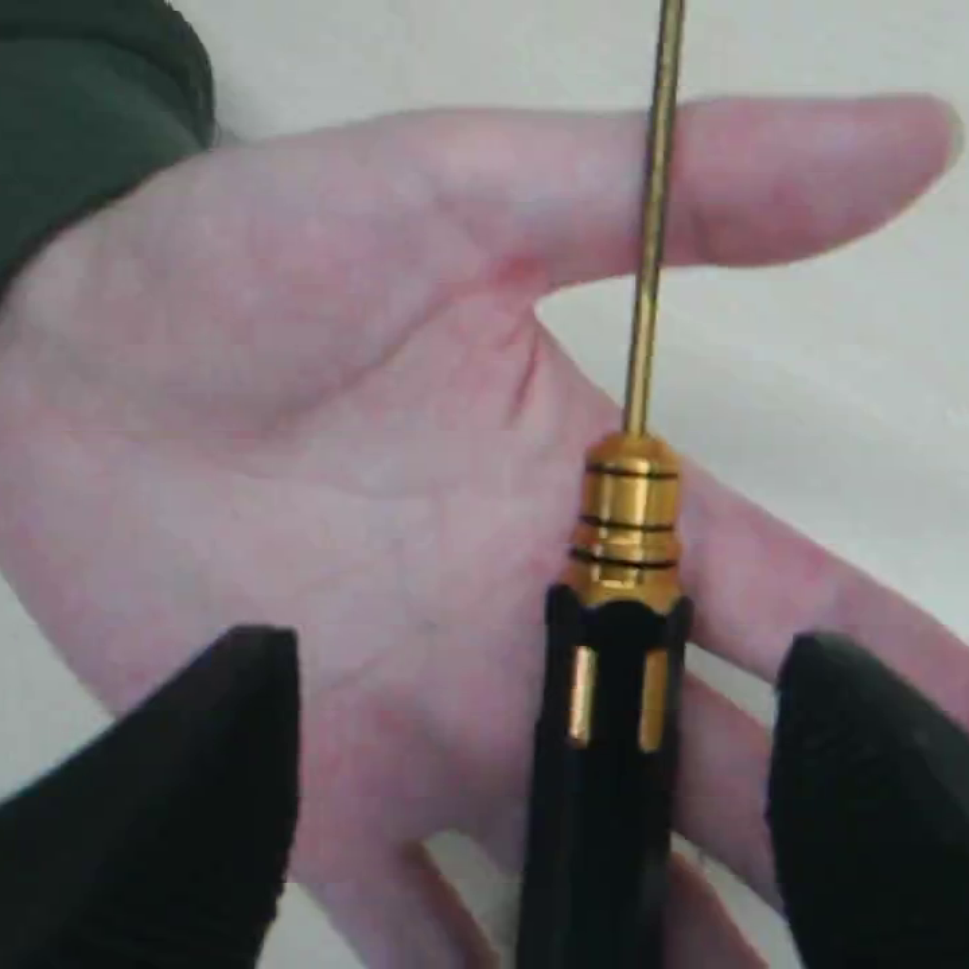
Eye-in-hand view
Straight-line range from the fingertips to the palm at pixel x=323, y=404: 4.8 cm.
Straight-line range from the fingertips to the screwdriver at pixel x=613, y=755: 2.0 cm.
